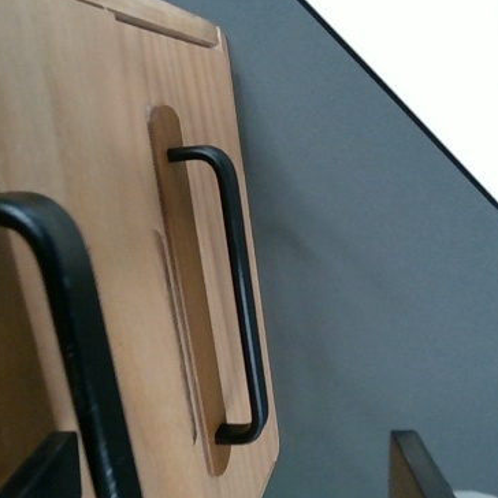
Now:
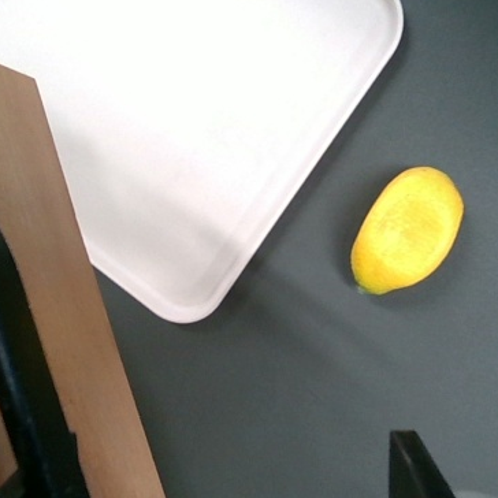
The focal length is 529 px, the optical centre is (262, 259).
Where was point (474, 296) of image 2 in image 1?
out of view
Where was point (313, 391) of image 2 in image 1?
out of view
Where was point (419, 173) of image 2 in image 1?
out of view
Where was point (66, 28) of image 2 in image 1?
out of view
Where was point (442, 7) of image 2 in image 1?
out of view
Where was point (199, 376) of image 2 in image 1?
out of view
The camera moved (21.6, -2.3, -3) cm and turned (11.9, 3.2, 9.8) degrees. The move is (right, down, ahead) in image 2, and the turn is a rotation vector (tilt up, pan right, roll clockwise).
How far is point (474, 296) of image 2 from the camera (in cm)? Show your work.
Same point in image 1: out of view, so can't triangulate
Depth by eye ~ 35.3 cm
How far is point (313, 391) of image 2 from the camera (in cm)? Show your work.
Same point in image 1: out of view, so can't triangulate
Depth by eye ~ 38.2 cm
